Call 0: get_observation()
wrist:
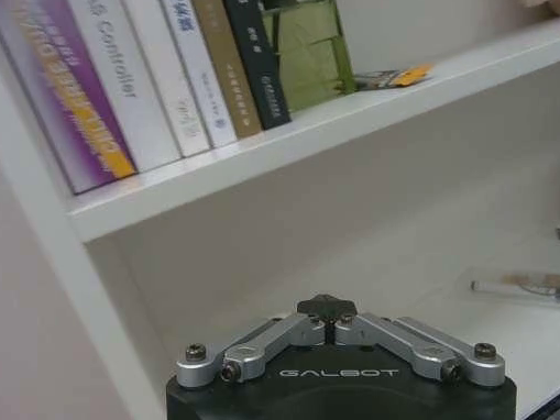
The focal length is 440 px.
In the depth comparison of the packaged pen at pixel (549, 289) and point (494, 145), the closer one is the packaged pen at pixel (549, 289).
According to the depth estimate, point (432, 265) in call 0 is 0.654 m from the camera.
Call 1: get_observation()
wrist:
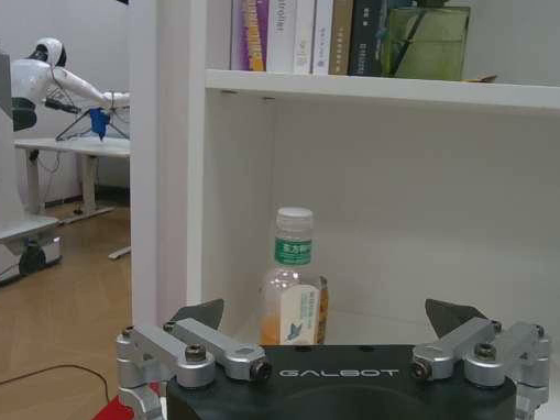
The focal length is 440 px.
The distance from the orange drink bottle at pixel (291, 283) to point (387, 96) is 0.215 m.
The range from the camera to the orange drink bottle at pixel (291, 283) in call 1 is 0.466 m.
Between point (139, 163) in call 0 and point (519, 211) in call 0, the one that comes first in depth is point (139, 163) in call 0.
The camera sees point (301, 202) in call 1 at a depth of 0.684 m.
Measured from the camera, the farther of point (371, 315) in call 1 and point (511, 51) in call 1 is point (371, 315) in call 1.
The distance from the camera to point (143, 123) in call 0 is 0.295 m.
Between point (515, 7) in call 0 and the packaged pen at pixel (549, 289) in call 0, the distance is 0.410 m.
